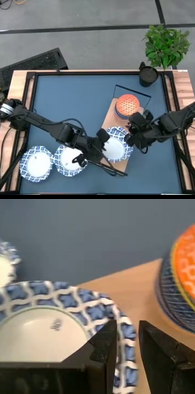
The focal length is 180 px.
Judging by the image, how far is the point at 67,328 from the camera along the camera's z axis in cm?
24.9

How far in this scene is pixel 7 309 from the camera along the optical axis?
0.753ft

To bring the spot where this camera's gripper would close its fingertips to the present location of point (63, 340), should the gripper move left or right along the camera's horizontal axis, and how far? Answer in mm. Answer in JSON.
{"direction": "left", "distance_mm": 66}

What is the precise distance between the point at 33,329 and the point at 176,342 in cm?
21.3

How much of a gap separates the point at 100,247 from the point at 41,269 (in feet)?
0.433

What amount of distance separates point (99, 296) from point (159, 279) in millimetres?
83

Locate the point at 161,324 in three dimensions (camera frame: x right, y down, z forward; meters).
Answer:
(0.097, 0.043, 0.261)

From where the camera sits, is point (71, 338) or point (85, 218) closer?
point (71, 338)

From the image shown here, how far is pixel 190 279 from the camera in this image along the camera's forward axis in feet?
0.622

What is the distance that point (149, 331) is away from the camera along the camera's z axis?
0.085 meters

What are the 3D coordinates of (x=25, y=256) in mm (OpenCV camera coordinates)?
(-155, -88, 397)

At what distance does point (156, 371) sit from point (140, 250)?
12.56 inches

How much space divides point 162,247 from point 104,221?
14.6 cm

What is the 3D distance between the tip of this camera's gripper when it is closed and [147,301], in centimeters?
18.1

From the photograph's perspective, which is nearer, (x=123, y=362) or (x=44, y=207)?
(x=123, y=362)

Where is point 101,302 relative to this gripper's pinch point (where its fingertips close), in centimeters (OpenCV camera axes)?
(-1.4, -1.1, 12.9)

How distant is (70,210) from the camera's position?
430 millimetres

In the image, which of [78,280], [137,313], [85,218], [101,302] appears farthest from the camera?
[85,218]

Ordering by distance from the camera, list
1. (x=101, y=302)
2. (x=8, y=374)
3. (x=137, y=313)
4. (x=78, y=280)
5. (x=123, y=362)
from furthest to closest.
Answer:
(x=78, y=280) > (x=137, y=313) > (x=101, y=302) > (x=123, y=362) > (x=8, y=374)

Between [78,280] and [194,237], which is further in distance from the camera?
[78,280]

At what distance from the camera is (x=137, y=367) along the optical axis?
0.813ft

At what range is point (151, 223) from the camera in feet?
1.265

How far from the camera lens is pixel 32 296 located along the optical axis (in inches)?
9.38

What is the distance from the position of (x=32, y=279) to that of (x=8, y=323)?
156mm

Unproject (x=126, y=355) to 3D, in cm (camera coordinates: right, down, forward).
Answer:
(3.5, 7.1, 20.9)

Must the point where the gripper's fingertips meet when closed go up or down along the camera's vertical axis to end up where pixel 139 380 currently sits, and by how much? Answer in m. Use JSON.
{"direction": "down", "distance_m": 0.099}

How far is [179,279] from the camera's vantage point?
0.492 ft
